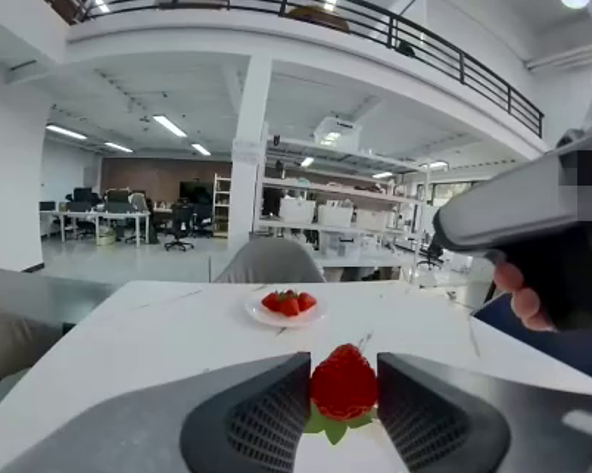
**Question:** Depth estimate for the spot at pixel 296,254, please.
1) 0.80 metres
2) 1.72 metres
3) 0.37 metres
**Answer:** 1

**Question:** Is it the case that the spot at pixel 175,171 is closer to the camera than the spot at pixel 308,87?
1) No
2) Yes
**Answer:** 1

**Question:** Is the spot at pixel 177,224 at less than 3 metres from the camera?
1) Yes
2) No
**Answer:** 2

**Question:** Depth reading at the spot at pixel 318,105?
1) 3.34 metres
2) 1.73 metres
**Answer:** 1

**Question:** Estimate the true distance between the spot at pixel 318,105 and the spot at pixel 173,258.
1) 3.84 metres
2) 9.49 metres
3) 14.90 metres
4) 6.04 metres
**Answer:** 1

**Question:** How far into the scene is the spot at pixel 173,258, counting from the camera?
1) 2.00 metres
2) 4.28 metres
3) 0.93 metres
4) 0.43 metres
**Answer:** 2

